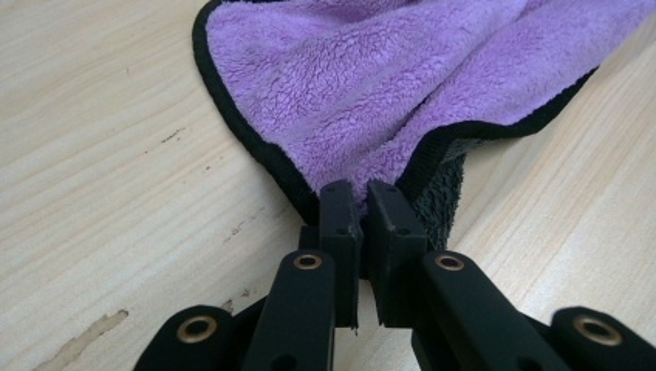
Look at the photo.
Which is closer: the spot at <468, 238>, the spot at <104, 90>?
[A] the spot at <468, 238> [B] the spot at <104, 90>
=> [A] the spot at <468, 238>
Estimate the camera's range to the spot at <373, 33>.
[A] 167 millimetres [B] 81 millimetres
=> [A] 167 millimetres
Report the depth value at the spot at <350, 101>.
[A] 111 millimetres [B] 224 millimetres [C] 317 millimetres [D] 158 millimetres
=> [D] 158 millimetres
Give the depth of the spot at <47, 68> relative to the camera.
[A] 389 millimetres [B] 175 millimetres [C] 261 millimetres
=> [B] 175 millimetres
Depth of the spot at <641, 115> from the viewer?
[A] 179 millimetres [B] 283 millimetres [C] 113 millimetres
=> [A] 179 millimetres
Find the real distance, not the image one, between the spot at <373, 33> and the spot at <104, 90>.
[A] 86 millimetres [B] 228 millimetres [C] 371 millimetres [D] 140 millimetres
=> [D] 140 millimetres
